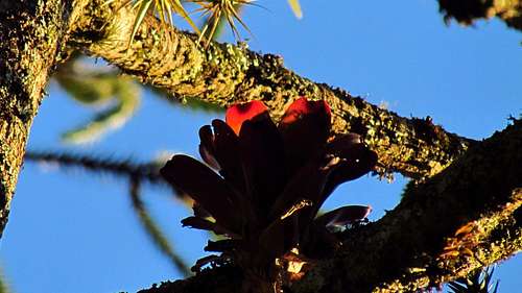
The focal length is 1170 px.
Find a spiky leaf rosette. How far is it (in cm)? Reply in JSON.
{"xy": [269, 182], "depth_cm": 206.2}
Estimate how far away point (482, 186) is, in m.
1.784
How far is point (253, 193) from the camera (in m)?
2.053
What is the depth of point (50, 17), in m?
2.476
